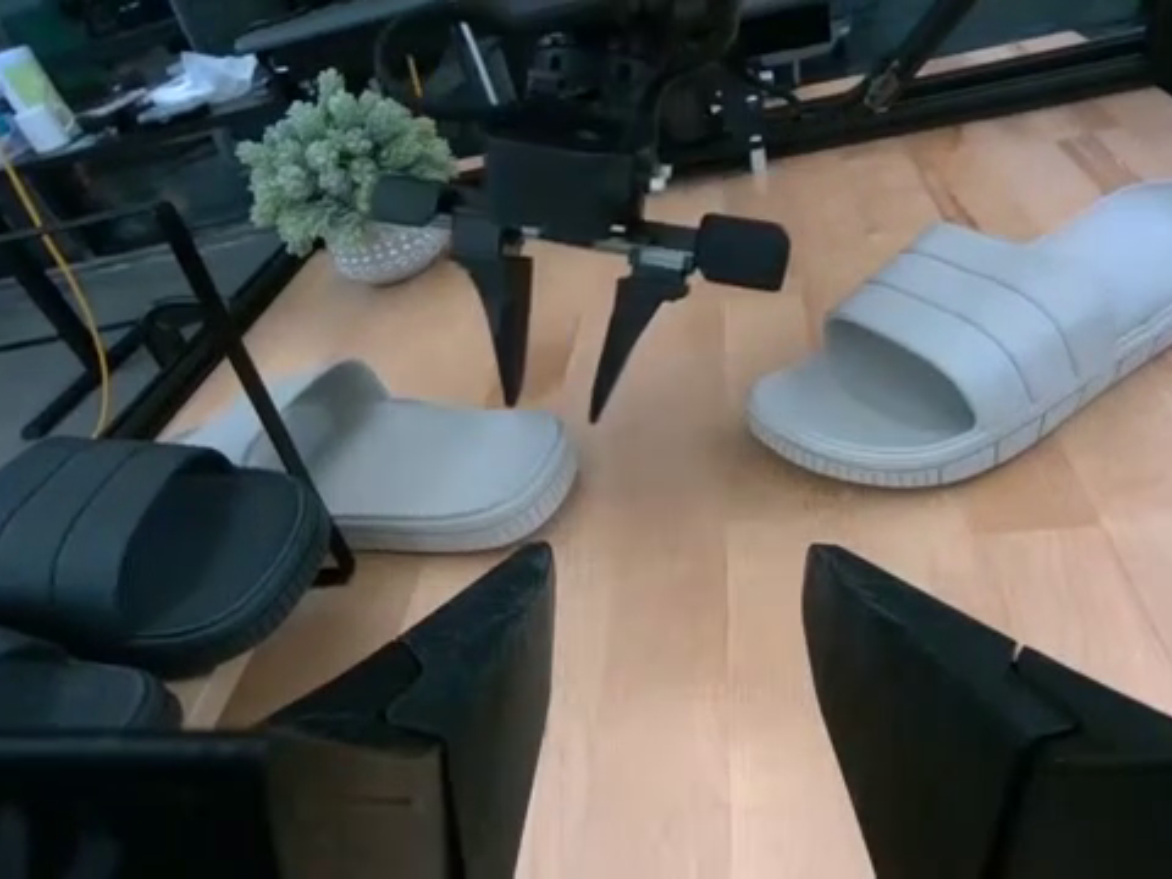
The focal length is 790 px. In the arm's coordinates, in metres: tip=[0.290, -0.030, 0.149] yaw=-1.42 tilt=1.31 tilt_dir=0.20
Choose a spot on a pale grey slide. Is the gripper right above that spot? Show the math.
Pale grey slide: pixel (992, 330)
Where the gripper would land: below the image
Offset right in the image ≈ 0.124 m
Offset up in the image ≈ 0.207 m
Image right, in the arm's axes = (cos(yaw), sin(yaw)) = (cos(-1.42), sin(-1.42)) = (0.150, -0.989)
Image up, in the arm's axes = (-sin(yaw), cos(yaw)) = (0.989, 0.150)
Move = offset right * image right + offset up * image up = 0.124 * (0.150, -0.989) + 0.207 * (0.989, 0.150) = (0.223, -0.092) m
New position = tip + move = (0.290, -0.030) + (0.223, -0.092) = (0.513, -0.122) m
Length of the move = sqrt(0.223^2 + (-0.092)^2) = 0.241 m
Lined up (within 0.02 m)? 0.241 >= 0.02, so no
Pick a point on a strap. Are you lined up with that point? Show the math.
Strap: pixel (28, 548)
Where the gripper would land: below the image
Offset right in the image ≈ -0.234 m
Offset up in the image ≈ 0.127 m
Image right, in the arm's axes = (cos(yaw), sin(yaw)) = (cos(-1.42), sin(-1.42)) = (0.150, -0.989)
Image up, in the arm's axes = (-sin(yaw), cos(yaw)) = (0.989, 0.150)
Move = offset right * image right + offset up * image up = -0.234 * (0.150, -0.989) + 0.127 * (0.989, 0.150) = (0.091, 0.250) m
New position = tip + move = (0.290, -0.030) + (0.091, 0.250) = (0.381, 0.220) m
Length of the move = sqrt(0.091^2 + 0.250^2) = 0.266 m
Lined up (within 0.02 m)? 0.266 >= 0.02, so no
